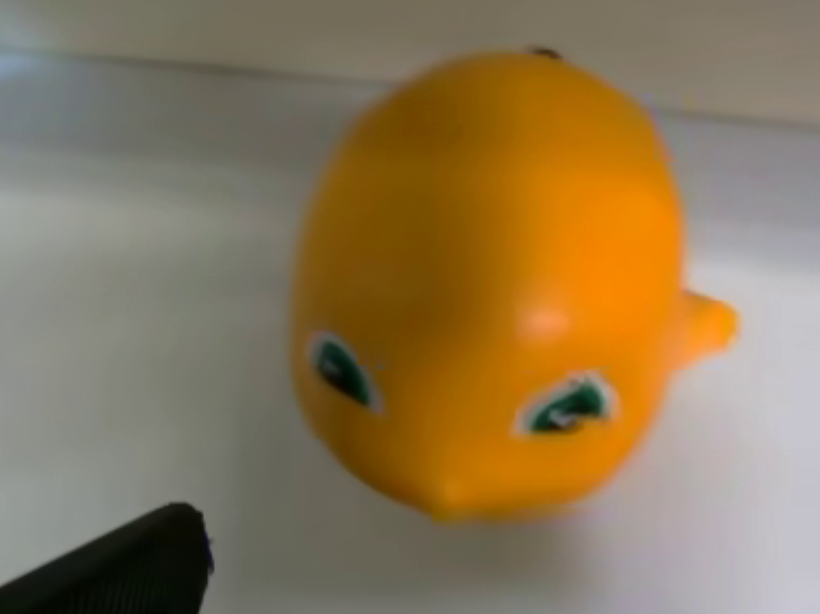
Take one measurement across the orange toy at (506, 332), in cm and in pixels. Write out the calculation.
True size ~ 6.0 cm
Opposite edges: (400, 89), (578, 497)
Size in the image = sqrt((578 - 400)**2 + (497 - 89)**2) = 445 px
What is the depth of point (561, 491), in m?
0.09
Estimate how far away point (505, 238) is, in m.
0.08
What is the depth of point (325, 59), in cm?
25.7
